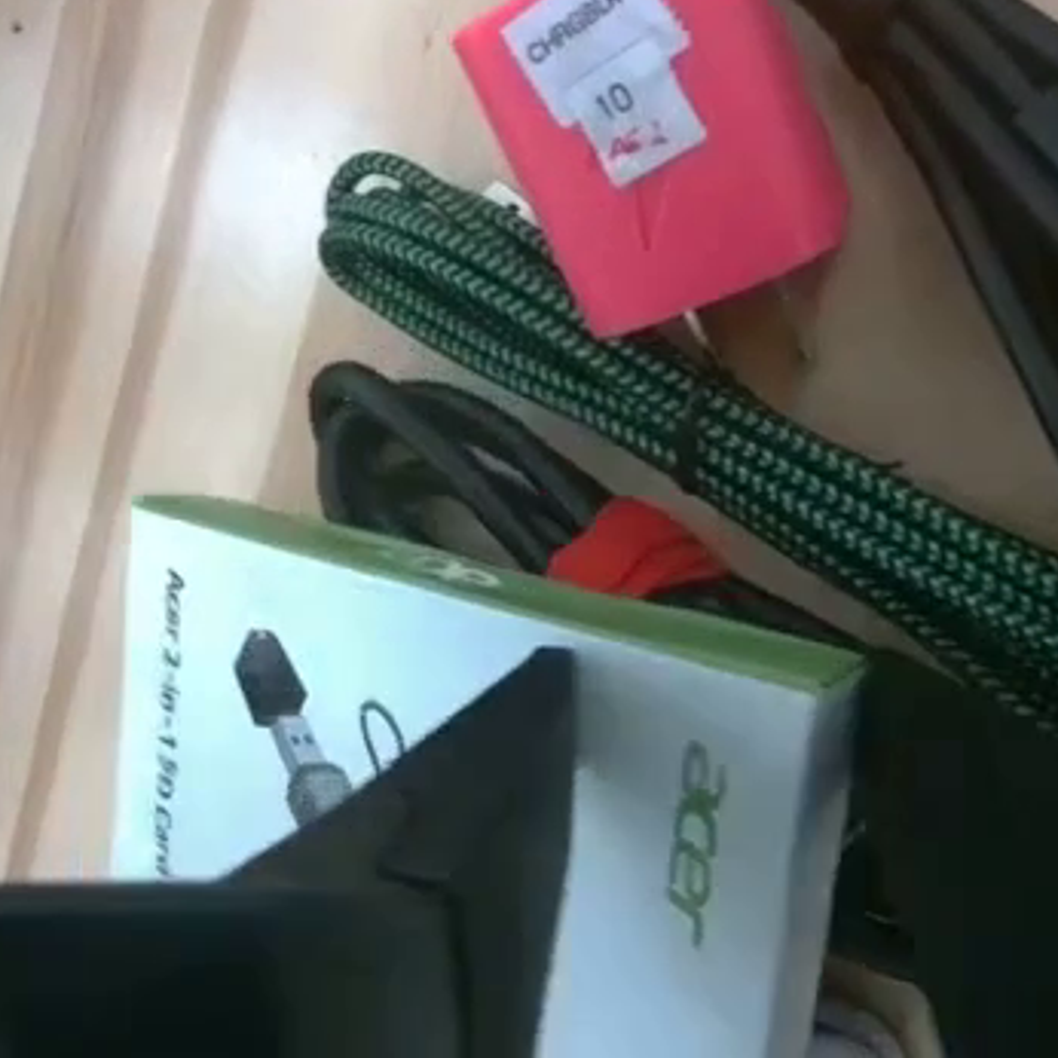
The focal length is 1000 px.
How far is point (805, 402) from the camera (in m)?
0.139
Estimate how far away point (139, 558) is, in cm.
14.1
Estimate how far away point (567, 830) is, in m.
0.094
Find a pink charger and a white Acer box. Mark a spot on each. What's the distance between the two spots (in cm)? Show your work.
Pink charger: at (631, 65), depth: about 10.5 cm
White Acer box: at (319, 634), depth: about 12.4 cm
Gap in the image plane: about 7.3 cm
Depth gap = 12.4 - 10.5 = 1.9 cm
Straight-line distance = sqrt(gap in the image plane^2 + depth gap^2) = sqrt(7.3^2 + 1.9^2) = 7.5 cm
